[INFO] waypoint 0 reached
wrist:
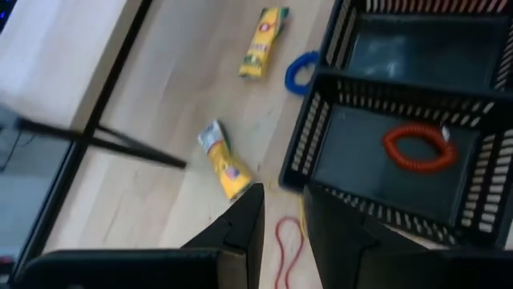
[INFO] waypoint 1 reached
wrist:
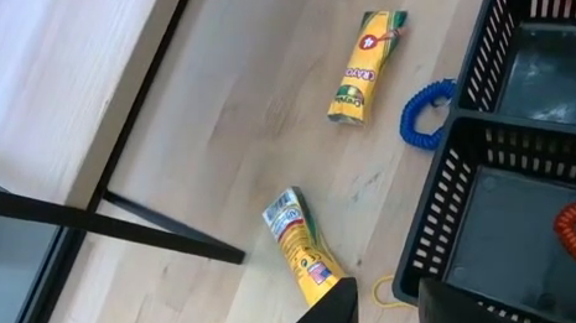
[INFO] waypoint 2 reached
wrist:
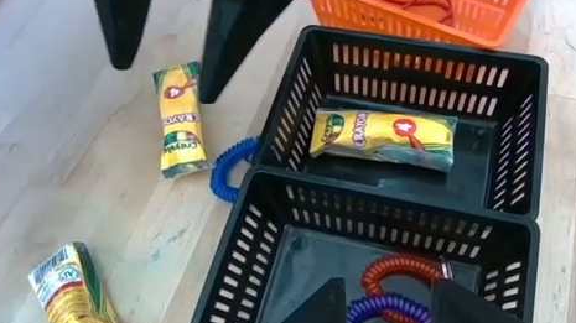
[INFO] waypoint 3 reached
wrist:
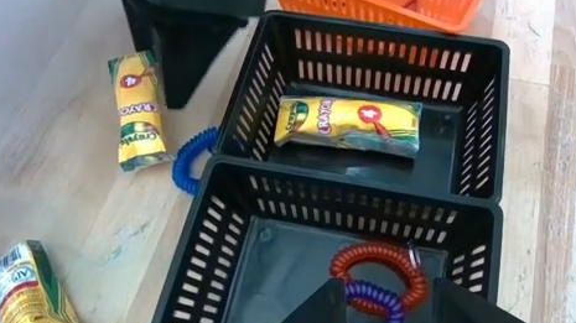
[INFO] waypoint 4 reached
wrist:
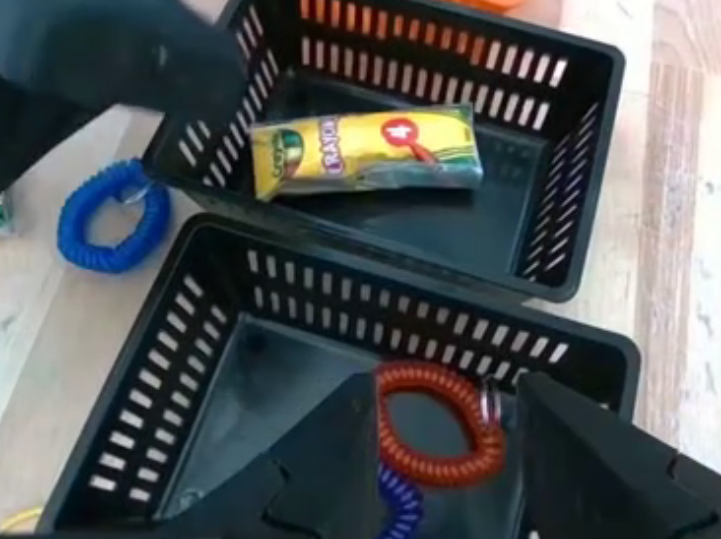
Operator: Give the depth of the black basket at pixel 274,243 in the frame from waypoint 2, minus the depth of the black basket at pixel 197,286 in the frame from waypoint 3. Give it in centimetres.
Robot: 4.0 cm.
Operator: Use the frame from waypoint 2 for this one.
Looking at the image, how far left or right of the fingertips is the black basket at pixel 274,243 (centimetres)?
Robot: 5.7 cm to the left.
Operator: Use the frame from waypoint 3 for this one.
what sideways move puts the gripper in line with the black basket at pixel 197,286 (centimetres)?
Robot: 8.9 cm to the left.
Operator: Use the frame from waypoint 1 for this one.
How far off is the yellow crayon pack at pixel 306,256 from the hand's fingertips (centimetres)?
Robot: 16.9 cm.
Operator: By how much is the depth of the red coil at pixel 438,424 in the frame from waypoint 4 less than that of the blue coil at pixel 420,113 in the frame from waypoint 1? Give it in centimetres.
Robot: 5.6 cm.
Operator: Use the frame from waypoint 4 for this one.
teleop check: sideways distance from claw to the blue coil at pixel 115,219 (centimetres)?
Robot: 12.6 cm to the left.
